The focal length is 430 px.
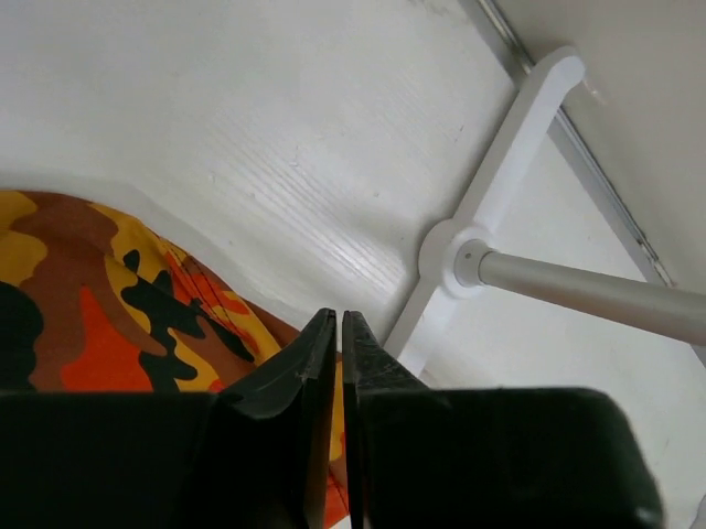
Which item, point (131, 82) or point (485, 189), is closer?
point (131, 82)

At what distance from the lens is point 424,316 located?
308mm

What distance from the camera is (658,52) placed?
0.293m

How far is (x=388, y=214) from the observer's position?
1.000ft

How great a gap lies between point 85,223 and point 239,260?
83 mm

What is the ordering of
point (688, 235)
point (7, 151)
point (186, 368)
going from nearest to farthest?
point (7, 151) < point (186, 368) < point (688, 235)

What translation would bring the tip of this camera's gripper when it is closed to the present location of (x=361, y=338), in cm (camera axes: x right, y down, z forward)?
(0.7, 0.1, -3.9)

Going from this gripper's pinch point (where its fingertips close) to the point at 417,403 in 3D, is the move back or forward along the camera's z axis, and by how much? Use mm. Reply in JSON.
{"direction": "back", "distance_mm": 116}

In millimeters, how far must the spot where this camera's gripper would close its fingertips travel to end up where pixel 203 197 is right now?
139

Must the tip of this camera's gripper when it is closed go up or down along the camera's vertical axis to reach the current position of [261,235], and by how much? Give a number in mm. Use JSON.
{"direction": "up", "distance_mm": 38}

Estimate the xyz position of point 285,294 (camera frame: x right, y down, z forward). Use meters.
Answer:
(-0.046, 0.016, 0.280)

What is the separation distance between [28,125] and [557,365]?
1.498 ft

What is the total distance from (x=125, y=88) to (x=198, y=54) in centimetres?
4.2

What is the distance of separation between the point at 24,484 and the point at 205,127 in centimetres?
23.9

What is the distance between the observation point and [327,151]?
0.275m

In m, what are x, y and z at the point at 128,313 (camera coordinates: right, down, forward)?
(-0.125, 0.024, 0.235)

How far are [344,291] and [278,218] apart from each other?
0.069 metres

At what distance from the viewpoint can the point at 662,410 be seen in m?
0.556

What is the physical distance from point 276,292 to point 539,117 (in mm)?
236

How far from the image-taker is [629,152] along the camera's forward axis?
387 millimetres

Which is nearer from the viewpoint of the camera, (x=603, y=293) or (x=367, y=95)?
(x=603, y=293)

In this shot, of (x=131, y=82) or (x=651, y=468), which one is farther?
(x=651, y=468)

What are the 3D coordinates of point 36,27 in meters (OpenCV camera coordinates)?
(-0.149, -0.114, 0.199)

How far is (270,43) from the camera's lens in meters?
0.247

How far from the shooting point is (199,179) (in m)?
0.243

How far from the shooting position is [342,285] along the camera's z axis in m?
0.298

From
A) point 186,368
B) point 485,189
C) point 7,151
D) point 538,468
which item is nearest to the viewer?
point 538,468
